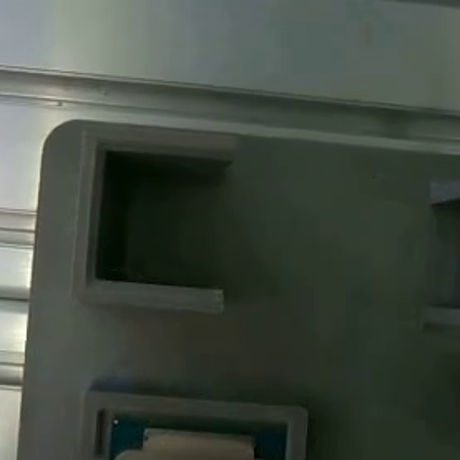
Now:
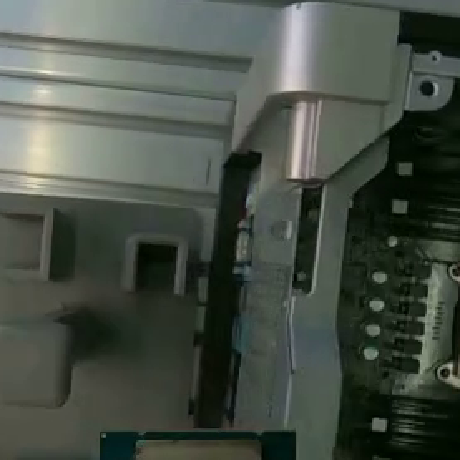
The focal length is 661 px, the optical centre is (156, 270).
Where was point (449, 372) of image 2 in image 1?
out of view
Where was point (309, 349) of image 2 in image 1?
out of view
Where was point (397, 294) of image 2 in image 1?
out of view
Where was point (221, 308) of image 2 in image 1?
out of view
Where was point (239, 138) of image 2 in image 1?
out of view
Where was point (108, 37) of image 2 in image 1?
out of view
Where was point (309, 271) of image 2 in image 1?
out of view
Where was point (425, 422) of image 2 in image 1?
out of view
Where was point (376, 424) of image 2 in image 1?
out of view
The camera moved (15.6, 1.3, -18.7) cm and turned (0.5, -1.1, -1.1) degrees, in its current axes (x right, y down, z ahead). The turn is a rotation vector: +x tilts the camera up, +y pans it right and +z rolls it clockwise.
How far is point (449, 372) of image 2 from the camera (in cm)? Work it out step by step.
Same point in image 1: out of view, so can't triangulate
Depth ≈ 36.0 cm
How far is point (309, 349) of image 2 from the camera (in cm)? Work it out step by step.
Same point in image 1: out of view, so can't triangulate
Depth ≈ 21.5 cm
